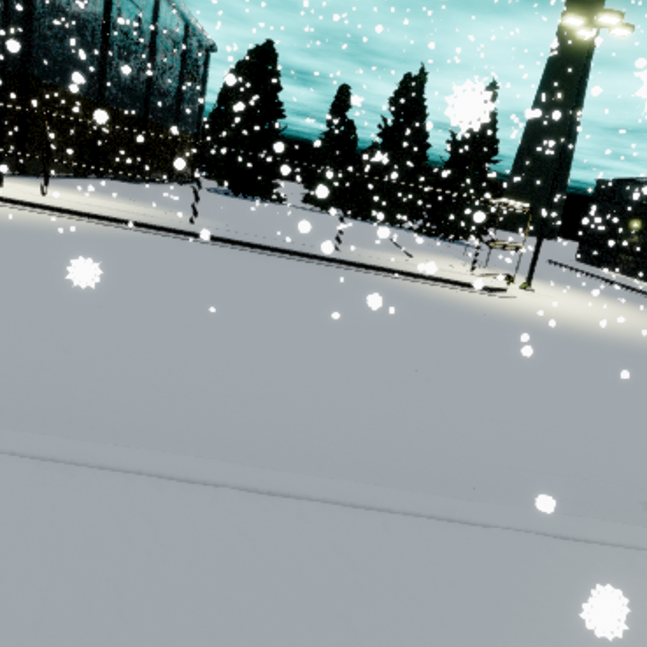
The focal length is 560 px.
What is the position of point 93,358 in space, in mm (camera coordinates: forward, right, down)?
(7177, -2875, 447)

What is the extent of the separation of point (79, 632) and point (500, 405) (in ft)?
21.5

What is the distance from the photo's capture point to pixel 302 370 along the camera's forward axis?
8105mm

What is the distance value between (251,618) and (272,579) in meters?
0.33

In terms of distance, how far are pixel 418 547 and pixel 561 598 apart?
99cm

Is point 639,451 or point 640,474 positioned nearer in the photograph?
point 640,474

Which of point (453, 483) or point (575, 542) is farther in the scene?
point (453, 483)

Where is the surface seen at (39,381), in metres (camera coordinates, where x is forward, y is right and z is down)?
(6.25, -3.09, 0.64)

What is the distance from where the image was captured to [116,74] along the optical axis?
1653 inches

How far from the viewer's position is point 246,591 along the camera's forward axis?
10.7 ft

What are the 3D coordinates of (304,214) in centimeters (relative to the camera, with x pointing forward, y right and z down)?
(4395, -142, -844)

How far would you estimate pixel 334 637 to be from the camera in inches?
120

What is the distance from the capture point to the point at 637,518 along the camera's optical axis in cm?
551

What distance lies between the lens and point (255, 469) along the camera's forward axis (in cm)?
456

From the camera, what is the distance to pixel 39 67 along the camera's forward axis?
100ft

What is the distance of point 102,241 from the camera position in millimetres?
15860

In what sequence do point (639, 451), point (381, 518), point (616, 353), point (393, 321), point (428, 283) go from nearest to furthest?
point (381, 518) → point (639, 451) → point (393, 321) → point (616, 353) → point (428, 283)

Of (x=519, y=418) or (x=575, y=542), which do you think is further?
(x=519, y=418)

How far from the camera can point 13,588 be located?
9.92 ft

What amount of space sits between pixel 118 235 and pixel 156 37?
37.8 m

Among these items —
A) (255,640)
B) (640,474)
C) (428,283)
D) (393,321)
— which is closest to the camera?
(255,640)

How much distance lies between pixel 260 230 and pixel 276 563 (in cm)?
2141

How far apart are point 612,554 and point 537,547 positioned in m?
0.65
